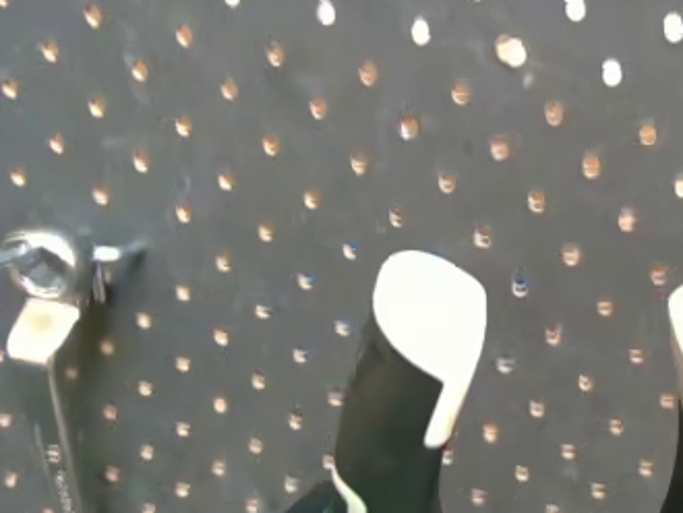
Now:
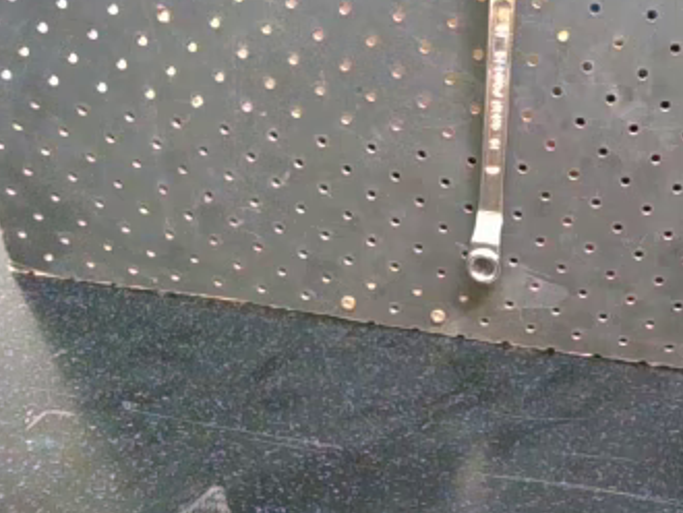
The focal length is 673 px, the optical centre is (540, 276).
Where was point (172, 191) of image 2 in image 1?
out of view
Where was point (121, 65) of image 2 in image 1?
out of view
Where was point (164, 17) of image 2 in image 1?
out of view
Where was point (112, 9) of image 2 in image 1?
out of view
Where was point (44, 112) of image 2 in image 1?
out of view
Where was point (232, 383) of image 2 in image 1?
out of view
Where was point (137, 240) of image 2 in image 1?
out of view
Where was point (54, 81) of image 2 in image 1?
out of view
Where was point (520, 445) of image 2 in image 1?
out of view
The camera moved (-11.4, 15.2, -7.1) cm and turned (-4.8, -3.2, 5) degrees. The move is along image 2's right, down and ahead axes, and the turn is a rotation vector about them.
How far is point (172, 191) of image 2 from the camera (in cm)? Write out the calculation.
In image 1: out of view, so can't triangulate
Depth by eye ≈ 36.5 cm
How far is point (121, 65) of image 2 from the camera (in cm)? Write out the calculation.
In image 1: out of view, so can't triangulate
Depth by eye ≈ 33.7 cm
